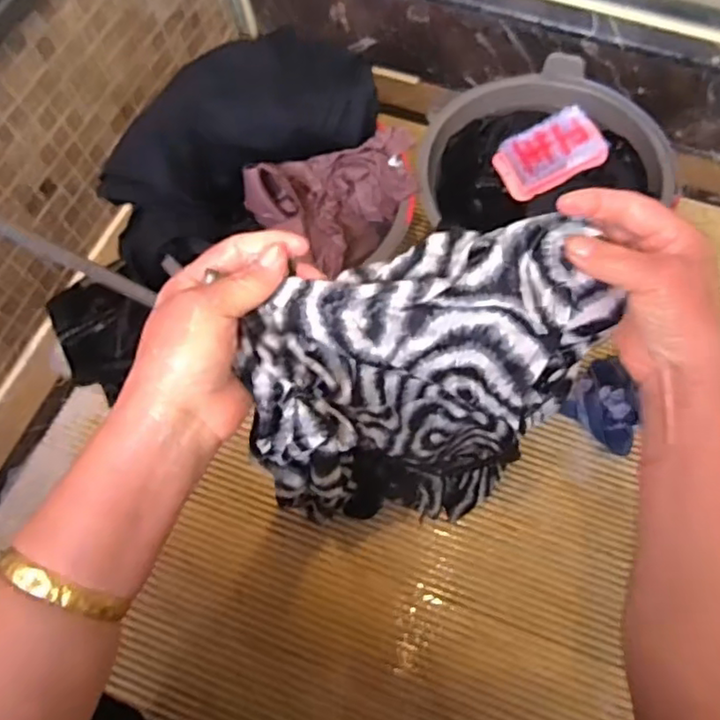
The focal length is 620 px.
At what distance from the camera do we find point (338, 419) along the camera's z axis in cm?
40.5

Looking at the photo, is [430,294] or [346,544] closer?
[430,294]

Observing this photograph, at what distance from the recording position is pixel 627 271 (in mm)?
321

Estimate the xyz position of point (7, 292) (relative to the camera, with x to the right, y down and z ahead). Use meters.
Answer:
(-0.407, -0.079, 0.785)

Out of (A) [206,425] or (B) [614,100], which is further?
(B) [614,100]

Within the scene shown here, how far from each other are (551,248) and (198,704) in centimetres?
56.2

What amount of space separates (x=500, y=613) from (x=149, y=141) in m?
0.60

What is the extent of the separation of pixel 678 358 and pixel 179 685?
573mm

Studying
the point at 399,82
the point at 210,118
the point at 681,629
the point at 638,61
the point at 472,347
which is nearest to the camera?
the point at 681,629

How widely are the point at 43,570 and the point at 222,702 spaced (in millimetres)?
414

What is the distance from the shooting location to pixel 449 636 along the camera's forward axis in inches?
25.07

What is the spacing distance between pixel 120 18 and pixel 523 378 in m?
0.71

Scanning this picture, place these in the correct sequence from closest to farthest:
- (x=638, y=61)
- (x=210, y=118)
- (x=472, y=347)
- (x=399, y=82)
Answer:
(x=472, y=347), (x=210, y=118), (x=638, y=61), (x=399, y=82)

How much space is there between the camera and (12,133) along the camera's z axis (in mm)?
719

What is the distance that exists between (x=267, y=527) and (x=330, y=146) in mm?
420

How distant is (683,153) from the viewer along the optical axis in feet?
2.76

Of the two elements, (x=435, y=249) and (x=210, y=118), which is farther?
(x=210, y=118)

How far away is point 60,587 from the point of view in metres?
0.30

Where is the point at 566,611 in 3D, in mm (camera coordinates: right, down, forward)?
(219, 263, 625)

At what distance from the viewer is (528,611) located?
0.63 m

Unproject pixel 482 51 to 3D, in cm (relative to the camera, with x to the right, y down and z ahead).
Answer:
(17.8, -43.6, 86.1)

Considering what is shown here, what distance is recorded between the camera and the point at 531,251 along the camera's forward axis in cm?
36.0

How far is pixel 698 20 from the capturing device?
2.469 feet
